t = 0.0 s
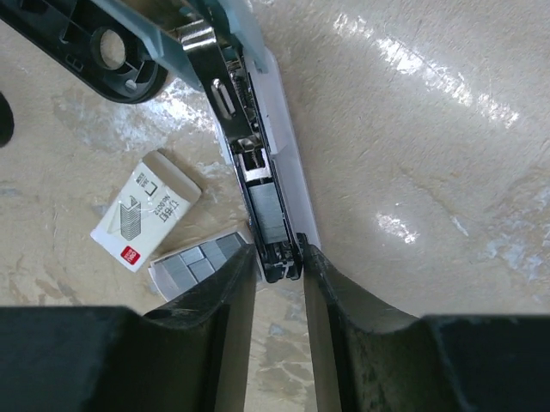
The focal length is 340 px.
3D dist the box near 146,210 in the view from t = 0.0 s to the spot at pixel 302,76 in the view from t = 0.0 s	3.7 in
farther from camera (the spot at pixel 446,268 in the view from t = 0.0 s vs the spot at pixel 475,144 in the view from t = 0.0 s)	the spot at pixel 446,268 in the view from t = 0.0 s
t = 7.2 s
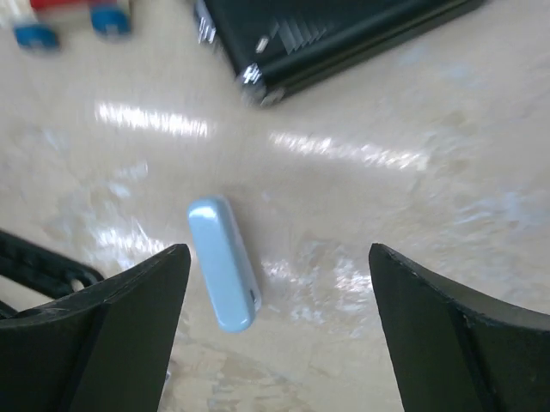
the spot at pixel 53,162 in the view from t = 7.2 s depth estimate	11.6 in
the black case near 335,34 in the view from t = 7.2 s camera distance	8.3 in
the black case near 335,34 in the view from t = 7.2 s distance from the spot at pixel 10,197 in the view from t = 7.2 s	12.2 in
